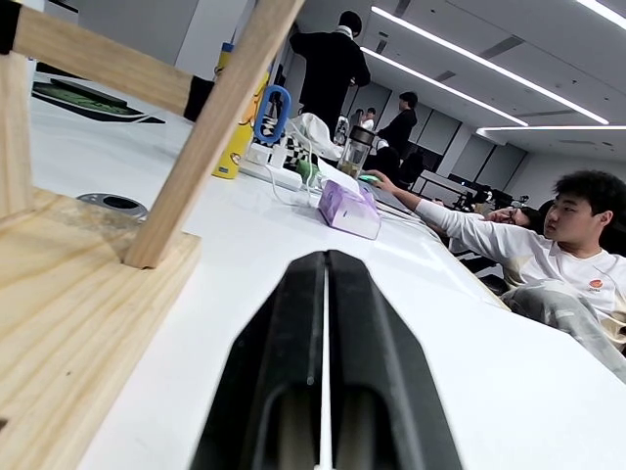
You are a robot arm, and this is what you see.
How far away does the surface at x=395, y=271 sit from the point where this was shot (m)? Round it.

The distance from the camera to the surface at x=395, y=271 is 0.44 m.

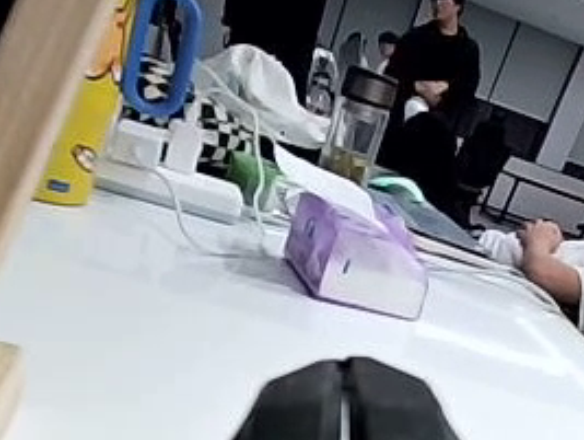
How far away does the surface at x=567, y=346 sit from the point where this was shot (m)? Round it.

The distance from the camera to the surface at x=567, y=346 is 0.62 m.

